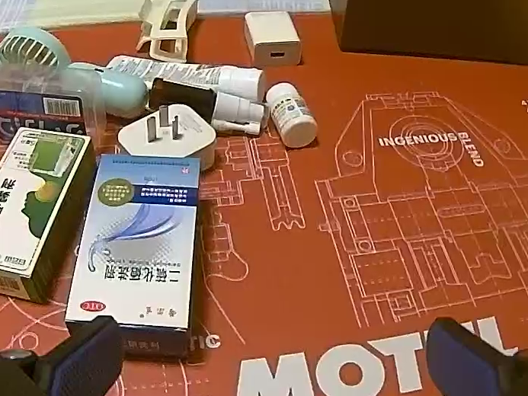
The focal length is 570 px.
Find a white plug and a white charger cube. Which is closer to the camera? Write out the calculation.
White plug: at (168, 138), depth ~ 37.7 cm
White charger cube: at (272, 39), depth ~ 47.0 cm
Compare the depths: 37.7 < 47.0
Answer: white plug
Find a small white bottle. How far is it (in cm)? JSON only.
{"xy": [291, 113], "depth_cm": 40.6}
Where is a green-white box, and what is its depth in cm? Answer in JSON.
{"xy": [22, 212], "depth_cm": 32.0}
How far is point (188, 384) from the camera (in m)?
0.29
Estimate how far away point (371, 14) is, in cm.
47.7
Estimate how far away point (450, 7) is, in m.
0.47
